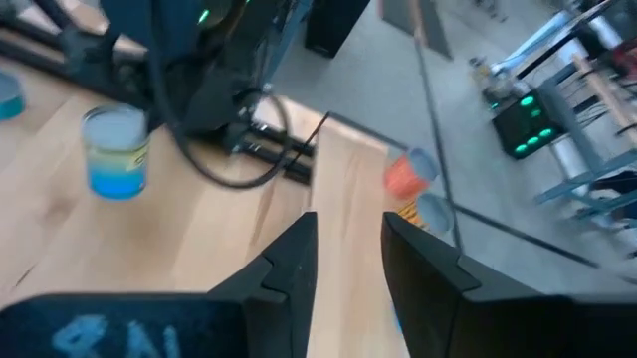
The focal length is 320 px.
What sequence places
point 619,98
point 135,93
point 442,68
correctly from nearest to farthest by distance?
point 135,93, point 619,98, point 442,68

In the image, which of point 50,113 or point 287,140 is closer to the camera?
point 50,113

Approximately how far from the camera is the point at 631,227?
10.270 ft

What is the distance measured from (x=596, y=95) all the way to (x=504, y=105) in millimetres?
875

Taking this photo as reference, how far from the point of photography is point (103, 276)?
0.392 m

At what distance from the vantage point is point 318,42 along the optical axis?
2588 millimetres

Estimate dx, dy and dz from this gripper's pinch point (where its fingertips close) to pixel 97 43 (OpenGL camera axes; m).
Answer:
(-0.193, 0.128, -0.151)

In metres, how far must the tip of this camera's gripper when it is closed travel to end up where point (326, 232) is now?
0.299

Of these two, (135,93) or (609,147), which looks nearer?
(135,93)

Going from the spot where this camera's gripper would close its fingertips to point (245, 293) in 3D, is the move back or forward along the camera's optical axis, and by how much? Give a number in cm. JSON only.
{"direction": "back", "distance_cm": 5.2}

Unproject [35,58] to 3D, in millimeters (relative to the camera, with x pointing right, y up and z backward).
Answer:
(-434, 181, -485)

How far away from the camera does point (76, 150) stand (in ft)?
1.496

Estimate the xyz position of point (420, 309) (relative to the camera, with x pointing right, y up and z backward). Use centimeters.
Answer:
(2.5, -3.2, -7.6)

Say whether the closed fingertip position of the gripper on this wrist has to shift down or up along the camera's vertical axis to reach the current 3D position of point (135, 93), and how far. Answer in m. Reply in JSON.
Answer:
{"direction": "up", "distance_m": 0.097}

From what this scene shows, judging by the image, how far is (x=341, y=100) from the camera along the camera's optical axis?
2.444m

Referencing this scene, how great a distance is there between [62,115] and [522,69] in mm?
5001

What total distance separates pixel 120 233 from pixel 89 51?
263 millimetres

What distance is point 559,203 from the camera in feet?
10.665

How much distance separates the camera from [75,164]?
17.57 inches

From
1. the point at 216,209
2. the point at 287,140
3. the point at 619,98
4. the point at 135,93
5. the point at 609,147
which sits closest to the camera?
the point at 135,93

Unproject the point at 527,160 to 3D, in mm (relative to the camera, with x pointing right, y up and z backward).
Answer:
(2258, 167, -3419)

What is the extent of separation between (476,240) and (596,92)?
1954 millimetres

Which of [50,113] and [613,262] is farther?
[613,262]

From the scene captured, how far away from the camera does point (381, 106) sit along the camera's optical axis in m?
2.666

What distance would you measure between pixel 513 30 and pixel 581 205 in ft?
11.295

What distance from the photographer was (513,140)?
329.1 cm

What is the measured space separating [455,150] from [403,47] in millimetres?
1415
